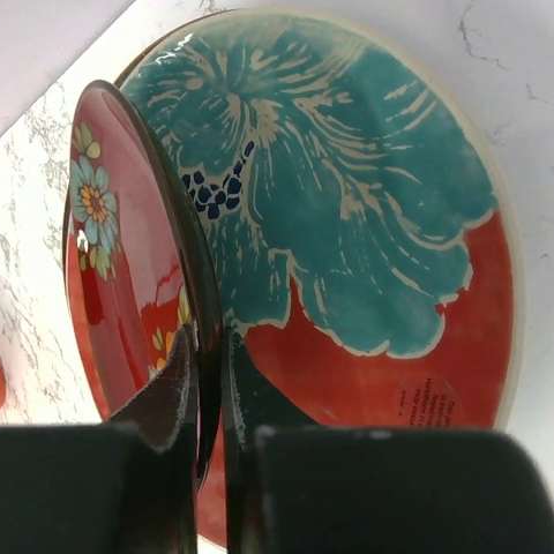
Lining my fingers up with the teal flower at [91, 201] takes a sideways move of 5.9 cm to the left.
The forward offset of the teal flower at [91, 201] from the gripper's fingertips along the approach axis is 8.8 cm.
